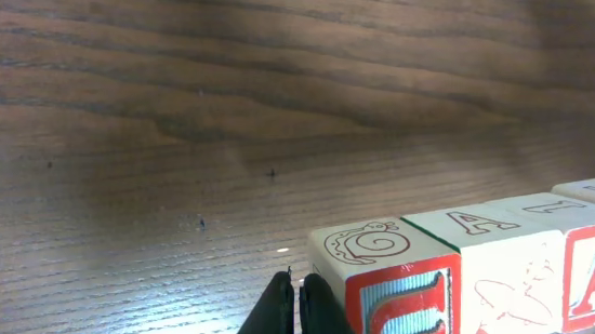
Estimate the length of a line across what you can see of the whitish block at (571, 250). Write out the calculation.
Physical size ≈ 3.8 cm
Edge pixels: (561, 196), (587, 327)
Size in pixels = √((587 - 561)² + (327 - 196)²) = 134 px
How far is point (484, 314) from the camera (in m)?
0.084
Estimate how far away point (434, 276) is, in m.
0.080
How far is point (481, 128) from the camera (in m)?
0.206
